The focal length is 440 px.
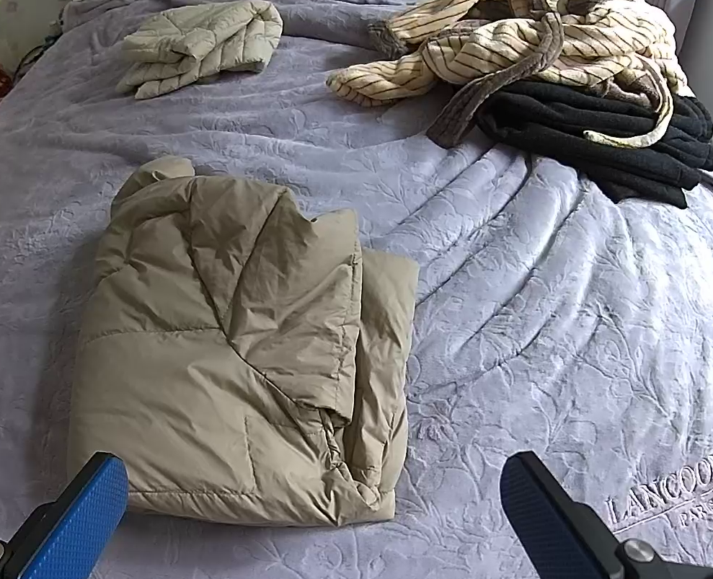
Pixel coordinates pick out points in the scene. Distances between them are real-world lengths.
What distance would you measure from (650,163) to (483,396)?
45.4 centimetres

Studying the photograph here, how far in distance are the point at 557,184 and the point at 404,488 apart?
1.376 feet

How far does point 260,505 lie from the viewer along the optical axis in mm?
263

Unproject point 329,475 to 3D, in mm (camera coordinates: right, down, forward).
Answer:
(-18, 132, 299)

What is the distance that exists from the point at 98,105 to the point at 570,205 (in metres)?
0.879

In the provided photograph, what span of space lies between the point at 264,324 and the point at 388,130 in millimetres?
423

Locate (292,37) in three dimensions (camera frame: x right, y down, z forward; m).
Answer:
(-0.128, -0.553, 0.859)

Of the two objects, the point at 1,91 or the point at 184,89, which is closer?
the point at 184,89

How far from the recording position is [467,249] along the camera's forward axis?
0.486m

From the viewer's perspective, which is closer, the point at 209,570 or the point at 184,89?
the point at 209,570

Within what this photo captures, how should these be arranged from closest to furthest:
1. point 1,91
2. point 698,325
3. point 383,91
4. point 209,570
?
point 209,570 < point 698,325 < point 383,91 < point 1,91

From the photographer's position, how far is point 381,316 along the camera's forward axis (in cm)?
35.8

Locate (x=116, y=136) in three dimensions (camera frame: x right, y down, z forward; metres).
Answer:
(-0.405, -0.275, 0.660)

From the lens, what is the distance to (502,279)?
0.455 meters

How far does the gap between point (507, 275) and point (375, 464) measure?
0.833 ft

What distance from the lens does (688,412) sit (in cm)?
35.5

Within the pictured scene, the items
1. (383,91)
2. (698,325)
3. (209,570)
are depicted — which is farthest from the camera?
(383,91)

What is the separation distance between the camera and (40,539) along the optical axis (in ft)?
0.200

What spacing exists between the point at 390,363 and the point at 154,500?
7.95 inches

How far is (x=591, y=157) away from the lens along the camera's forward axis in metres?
0.540

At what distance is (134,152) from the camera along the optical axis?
624 mm

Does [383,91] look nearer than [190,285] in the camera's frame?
No

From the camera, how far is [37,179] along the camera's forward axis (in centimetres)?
62.4
